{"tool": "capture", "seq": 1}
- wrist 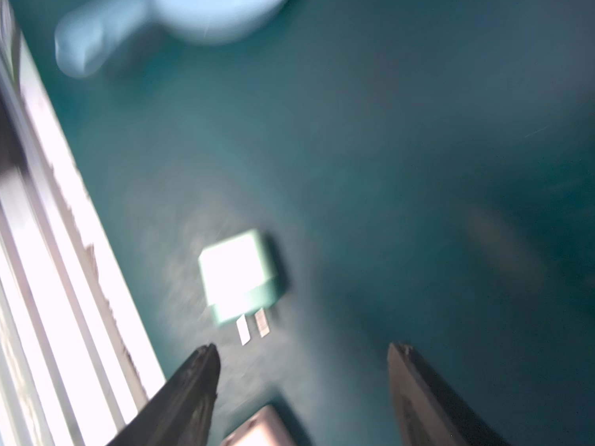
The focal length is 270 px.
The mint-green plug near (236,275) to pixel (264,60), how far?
17.3 cm.
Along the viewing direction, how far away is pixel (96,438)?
18.6 cm.
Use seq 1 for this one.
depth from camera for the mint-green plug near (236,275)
17.5 cm.
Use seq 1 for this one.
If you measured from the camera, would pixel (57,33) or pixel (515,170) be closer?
Pixel (515,170).
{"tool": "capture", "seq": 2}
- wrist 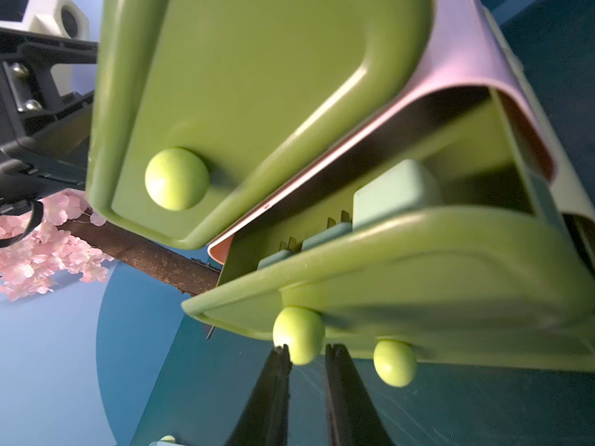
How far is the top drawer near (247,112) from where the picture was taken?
8.2 cm.
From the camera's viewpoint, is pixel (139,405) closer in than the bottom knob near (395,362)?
Nope.
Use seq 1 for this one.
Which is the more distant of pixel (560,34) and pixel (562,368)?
Pixel (560,34).
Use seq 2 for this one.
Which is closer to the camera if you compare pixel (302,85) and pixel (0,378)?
Pixel (302,85).
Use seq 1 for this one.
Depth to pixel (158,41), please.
23.7 cm.
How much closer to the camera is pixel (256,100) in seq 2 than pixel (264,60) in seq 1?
15.2 cm.
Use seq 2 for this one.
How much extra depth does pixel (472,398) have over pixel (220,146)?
5.4 cm.
